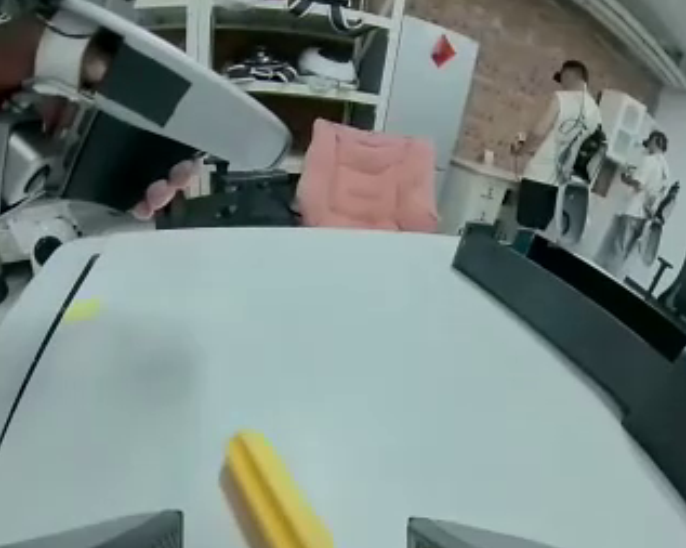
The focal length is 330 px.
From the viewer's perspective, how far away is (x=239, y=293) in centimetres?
24.4

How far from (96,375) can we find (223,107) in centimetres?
15.3

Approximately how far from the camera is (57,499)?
0.08m

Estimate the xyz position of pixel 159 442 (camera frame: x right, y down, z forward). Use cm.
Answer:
(-8.3, 7.4, 11.9)

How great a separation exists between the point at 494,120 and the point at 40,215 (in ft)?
11.39

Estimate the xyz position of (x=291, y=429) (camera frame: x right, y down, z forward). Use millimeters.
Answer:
(-24, 74, 142)

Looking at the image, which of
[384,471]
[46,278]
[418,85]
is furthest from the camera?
[418,85]

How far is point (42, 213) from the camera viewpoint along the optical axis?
1.52 metres

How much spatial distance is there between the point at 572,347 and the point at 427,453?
0.581ft

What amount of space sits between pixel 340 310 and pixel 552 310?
178 millimetres

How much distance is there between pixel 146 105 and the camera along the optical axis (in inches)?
4.16

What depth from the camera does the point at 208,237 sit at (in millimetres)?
332

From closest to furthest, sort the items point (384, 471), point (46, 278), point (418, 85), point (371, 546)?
point (371, 546) → point (384, 471) → point (46, 278) → point (418, 85)

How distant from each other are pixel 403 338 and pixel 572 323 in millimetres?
143

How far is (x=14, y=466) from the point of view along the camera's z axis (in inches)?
3.40

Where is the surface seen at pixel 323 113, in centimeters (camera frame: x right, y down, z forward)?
(-12.0, -117.6, 240.6)

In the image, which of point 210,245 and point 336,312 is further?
point 210,245

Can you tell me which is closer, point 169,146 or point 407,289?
point 169,146

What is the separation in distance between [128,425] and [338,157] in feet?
6.15

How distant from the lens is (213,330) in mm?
200

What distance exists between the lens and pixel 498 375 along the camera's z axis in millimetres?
208

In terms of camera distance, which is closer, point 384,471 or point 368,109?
point 384,471

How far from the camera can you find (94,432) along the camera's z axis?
116 millimetres
